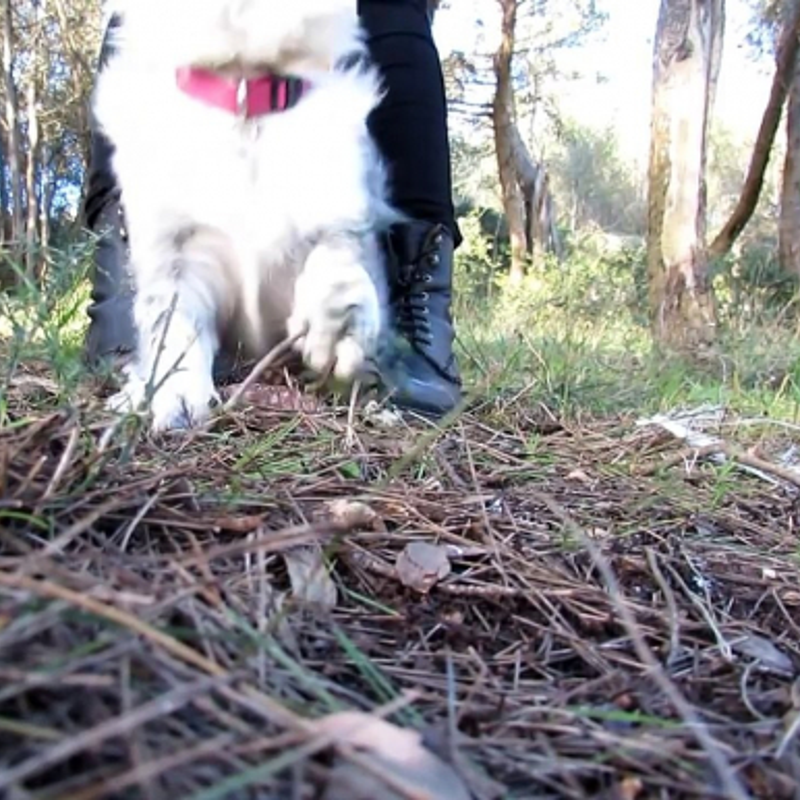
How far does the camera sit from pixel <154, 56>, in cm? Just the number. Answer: 111.7
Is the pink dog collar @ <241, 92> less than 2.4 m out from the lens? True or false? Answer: true
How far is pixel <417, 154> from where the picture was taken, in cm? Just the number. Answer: 134.8
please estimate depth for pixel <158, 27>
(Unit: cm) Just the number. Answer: 110.9
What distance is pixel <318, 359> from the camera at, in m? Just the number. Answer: 1.138
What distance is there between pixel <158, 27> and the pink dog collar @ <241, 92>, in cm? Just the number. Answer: 10.4
